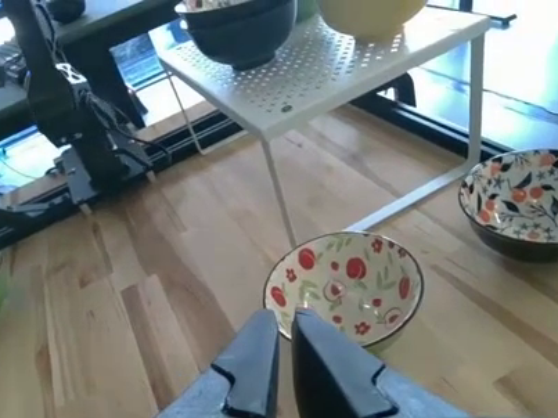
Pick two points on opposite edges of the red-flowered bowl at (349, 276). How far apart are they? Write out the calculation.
Actual size ≈ 12.0 cm
Edges: (267, 279), (421, 296)
Apparent size = √((421 - 267)² + (296 - 279)²) = 155 px
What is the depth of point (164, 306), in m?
0.47
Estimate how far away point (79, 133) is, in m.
0.62
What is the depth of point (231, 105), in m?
0.41
